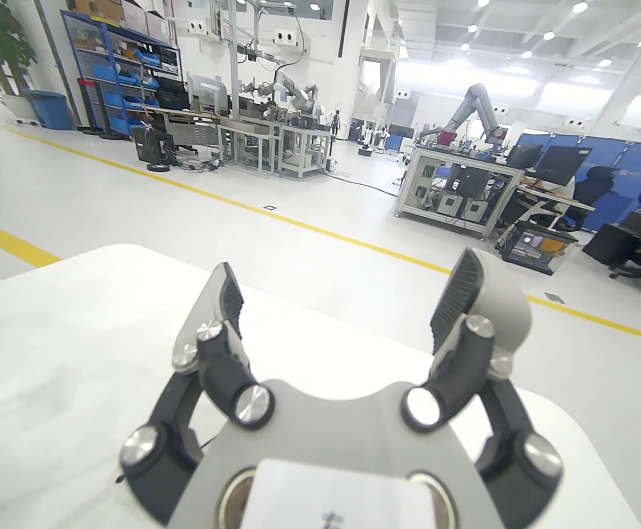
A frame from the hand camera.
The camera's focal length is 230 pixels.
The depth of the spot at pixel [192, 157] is 141 inches.
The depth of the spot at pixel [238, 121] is 143 inches.
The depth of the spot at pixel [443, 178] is 127 inches.
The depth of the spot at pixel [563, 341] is 61 inches.
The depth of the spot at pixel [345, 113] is 221 inches.
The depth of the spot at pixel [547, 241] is 95 inches.
